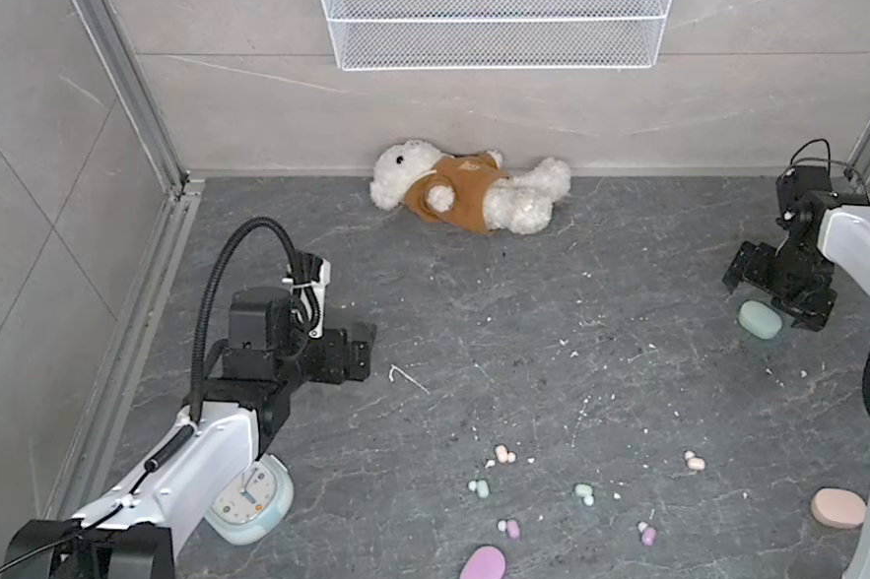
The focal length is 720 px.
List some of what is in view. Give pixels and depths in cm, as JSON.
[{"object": "white teddy bear brown hoodie", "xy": [473, 188], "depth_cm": 109.2}, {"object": "purple earbud case", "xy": [484, 570], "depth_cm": 80.8}, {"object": "white wire mesh basket", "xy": [421, 13], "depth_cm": 95.8}]
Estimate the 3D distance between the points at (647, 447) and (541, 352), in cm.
19.2
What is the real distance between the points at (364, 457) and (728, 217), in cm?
68.9
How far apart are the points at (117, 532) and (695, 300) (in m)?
0.831
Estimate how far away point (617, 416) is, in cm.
95.2
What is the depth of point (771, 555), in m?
0.843
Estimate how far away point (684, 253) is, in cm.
113.3
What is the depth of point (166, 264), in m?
1.145
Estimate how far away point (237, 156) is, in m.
1.243
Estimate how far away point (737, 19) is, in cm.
104.5
